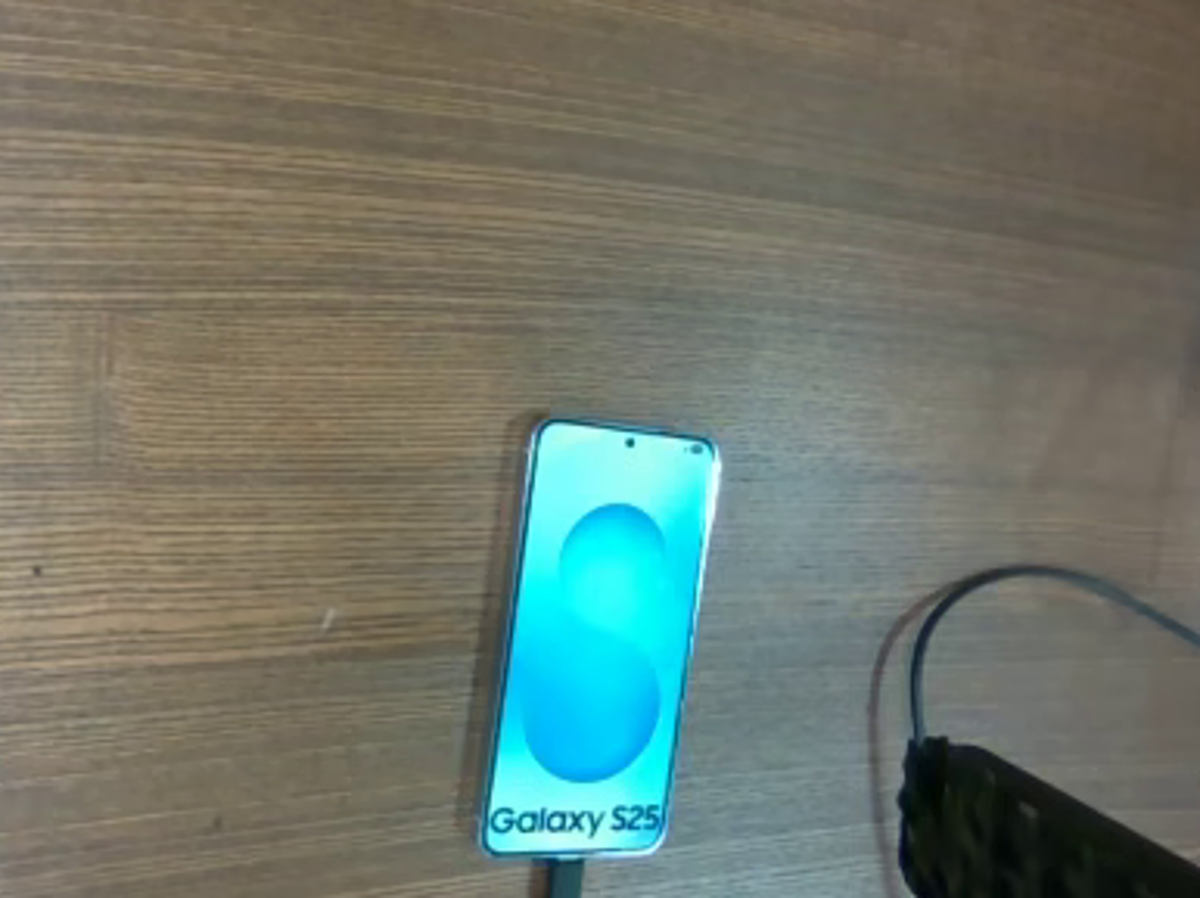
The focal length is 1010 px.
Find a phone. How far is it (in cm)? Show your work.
Position in the image: (620, 480)
Opposite edges: (571, 857), (628, 426)
Apparent size = √((628 − 571)² + (857 − 426)²) = 435 px
Real size ≈ 14.6 cm
Distance = focal length × real size ÷ apparent size = 1010 × 14.6 ÷ 435 = 33.9 cm
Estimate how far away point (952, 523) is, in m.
0.40
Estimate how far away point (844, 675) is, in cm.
38.6
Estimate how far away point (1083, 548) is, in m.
0.43
